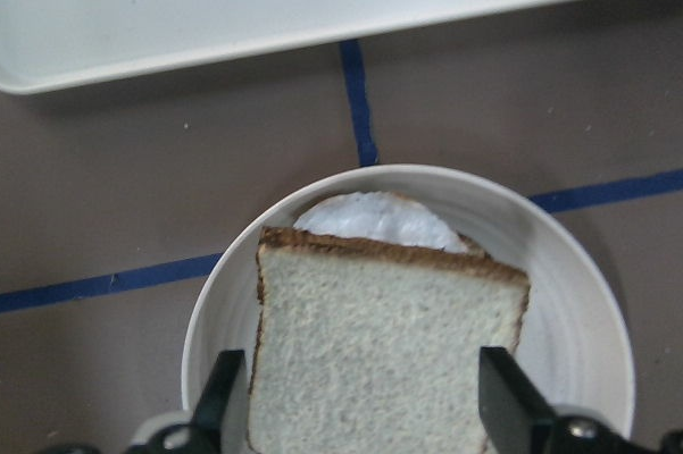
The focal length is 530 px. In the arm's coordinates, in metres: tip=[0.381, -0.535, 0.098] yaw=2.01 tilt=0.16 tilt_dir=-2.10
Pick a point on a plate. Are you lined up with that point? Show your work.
Plate: pixel (575, 354)
Going straight down, the gripper lands at: (363, 326)
Offset right in the picture: about 0.094 m
Offset up in the picture: about -0.021 m
Picture right, in the arm's axes = (cos(yaw), sin(yaw)) = (cos(2.01), sin(2.01)) = (-0.425, 0.905)
Picture up, in the arm's axes = (-sin(yaw), cos(yaw)) = (-0.905, -0.425)
Move = offset right * picture right + offset up * picture up = 0.094 * (-0.425, 0.905) + (-0.021) * (-0.905, -0.425) = (-0.021, 0.094) m
Target = tip + move = (0.381, -0.535) + (-0.021, 0.094) = (0.360, -0.441) m
Length of the move = sqrt((-0.021)^2 + 0.094^2) = 0.096 m
Lined up (within 0.02 m)? 0.096 >= 0.02, so no
